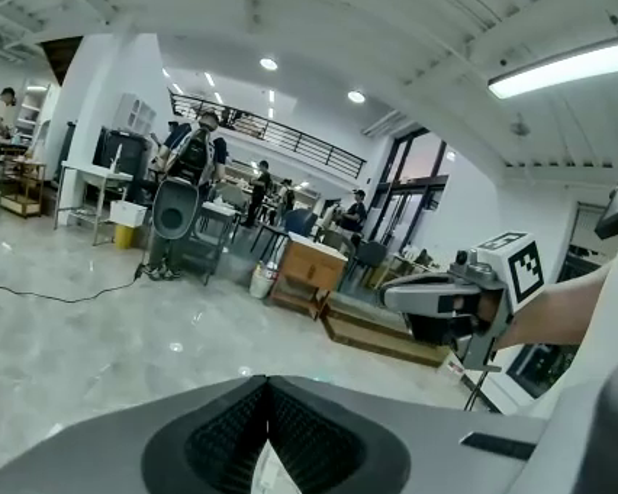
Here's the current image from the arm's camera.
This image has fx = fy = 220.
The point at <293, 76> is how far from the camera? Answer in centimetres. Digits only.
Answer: 529.8
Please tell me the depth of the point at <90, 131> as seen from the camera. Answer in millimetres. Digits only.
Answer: 1676
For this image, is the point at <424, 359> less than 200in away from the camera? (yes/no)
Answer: Yes
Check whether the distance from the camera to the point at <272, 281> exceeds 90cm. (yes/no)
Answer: Yes
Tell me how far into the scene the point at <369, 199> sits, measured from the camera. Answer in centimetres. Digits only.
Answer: 696.0
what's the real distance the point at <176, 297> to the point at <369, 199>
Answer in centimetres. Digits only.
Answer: 646.5
